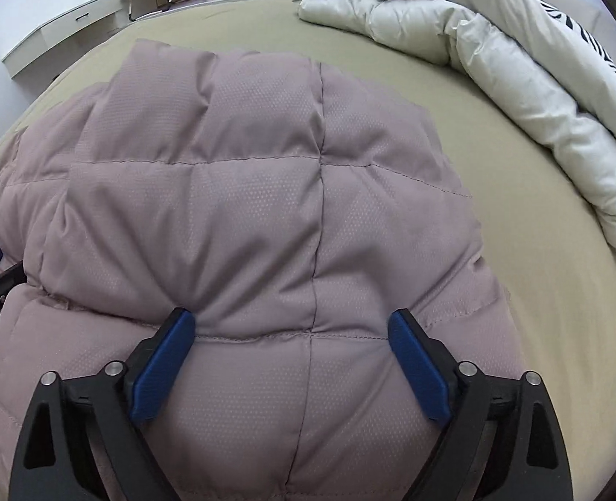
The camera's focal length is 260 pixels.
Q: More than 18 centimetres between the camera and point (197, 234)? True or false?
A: False
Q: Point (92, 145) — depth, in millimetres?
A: 86 millimetres
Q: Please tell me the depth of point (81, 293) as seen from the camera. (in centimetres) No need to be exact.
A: 8 centimetres
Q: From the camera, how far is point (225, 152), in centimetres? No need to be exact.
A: 10 centimetres
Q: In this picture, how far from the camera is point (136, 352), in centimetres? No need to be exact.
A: 7 centimetres
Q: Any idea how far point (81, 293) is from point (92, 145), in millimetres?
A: 70 millimetres
